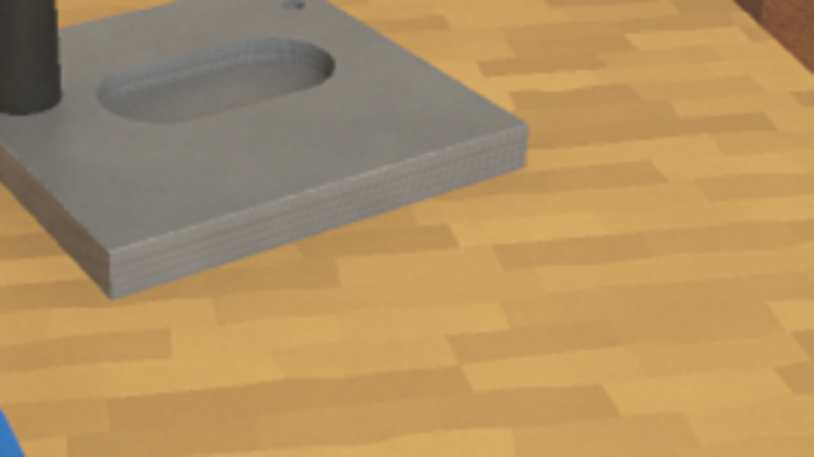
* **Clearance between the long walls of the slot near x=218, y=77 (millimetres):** 52 millimeters
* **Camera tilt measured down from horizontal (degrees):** 31 degrees
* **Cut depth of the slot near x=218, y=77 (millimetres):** 11 millimeters
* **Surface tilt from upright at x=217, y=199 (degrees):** 89 degrees
